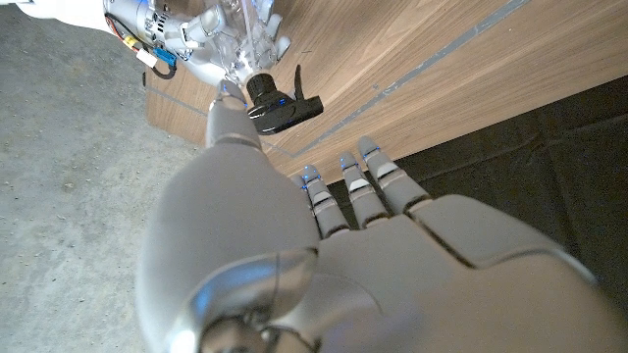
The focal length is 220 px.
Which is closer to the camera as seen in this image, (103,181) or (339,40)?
(339,40)

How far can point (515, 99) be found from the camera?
1.523 ft

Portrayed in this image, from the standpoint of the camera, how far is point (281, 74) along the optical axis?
0.500 m

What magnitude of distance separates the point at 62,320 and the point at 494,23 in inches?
44.77

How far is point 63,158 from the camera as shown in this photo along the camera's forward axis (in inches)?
25.65

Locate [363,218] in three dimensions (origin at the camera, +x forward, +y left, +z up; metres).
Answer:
(0.100, -0.025, -0.015)

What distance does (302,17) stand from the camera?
383 mm

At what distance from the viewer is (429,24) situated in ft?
1.189

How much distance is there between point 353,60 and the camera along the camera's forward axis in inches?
17.45

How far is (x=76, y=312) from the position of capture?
60.3cm

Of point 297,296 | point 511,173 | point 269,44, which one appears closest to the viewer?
point 297,296

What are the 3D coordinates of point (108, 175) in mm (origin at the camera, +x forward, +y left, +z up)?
(701, 644, 22)

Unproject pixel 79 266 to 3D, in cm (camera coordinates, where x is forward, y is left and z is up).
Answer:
(62.5, 65.6, -22.1)

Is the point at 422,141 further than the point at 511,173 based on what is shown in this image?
Yes

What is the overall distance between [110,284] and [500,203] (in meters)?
1.068

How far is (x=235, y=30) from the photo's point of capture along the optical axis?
25.0 cm

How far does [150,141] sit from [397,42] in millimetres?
829

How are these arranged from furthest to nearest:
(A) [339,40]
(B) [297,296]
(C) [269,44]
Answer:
(A) [339,40] → (C) [269,44] → (B) [297,296]

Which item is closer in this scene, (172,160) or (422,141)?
(422,141)

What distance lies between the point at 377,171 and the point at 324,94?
0.466 metres

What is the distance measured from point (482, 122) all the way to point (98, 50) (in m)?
1.197

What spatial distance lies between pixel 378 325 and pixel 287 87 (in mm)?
545

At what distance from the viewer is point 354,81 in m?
0.489
